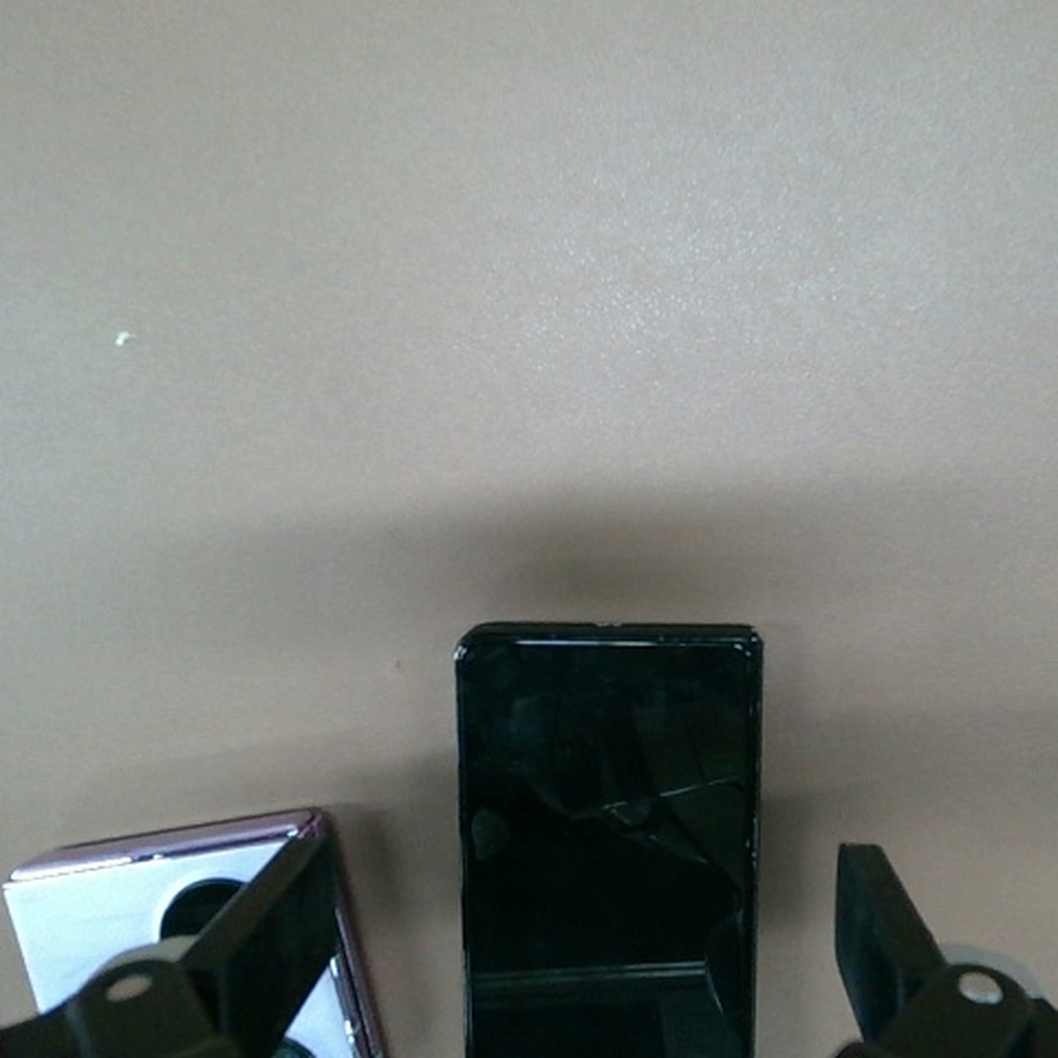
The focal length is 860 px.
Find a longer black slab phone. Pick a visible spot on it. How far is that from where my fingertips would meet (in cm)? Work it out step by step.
Where the fingertips would meet: pixel (588, 861), depth ~ 16.4 cm
Longer black slab phone: pixel (607, 737), depth ~ 19.6 cm
Forward = object depth - fingertip depth = 19.6 - 16.4 = 3.2 cm
Right of the fingertips ~ 0.2 cm
Down from the fingertips ~ -1.7 cm
Distance = sqrt(forward**2 + right**2 + down**2) = sqrt(3.2**2 + 0.2**2 + (-1.7)**2) = 3.6 cm
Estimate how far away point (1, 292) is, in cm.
19.5
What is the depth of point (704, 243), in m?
0.191
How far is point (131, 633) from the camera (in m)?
0.206
